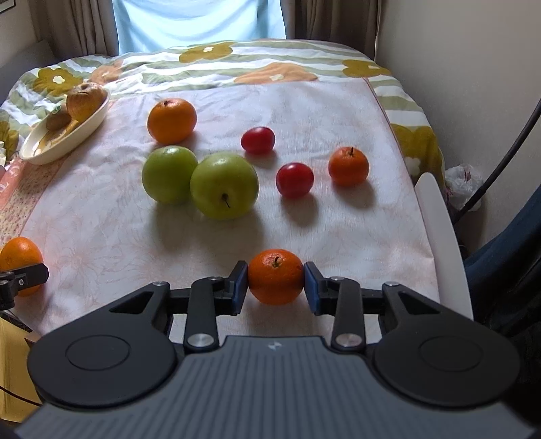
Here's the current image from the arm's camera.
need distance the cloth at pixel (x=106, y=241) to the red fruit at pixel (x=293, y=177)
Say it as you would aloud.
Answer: eighteen centimetres
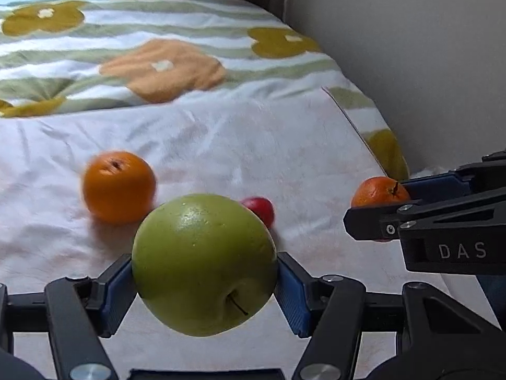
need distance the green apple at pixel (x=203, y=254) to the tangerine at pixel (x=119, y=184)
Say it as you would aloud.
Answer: eighteen centimetres
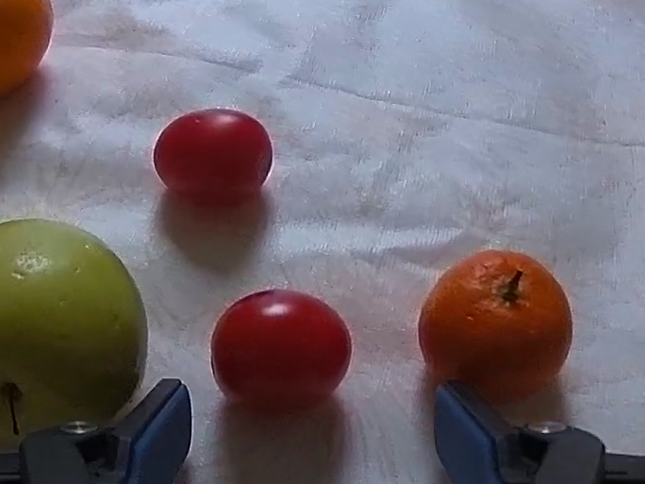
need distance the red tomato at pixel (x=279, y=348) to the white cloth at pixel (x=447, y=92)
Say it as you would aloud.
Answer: thirteen centimetres
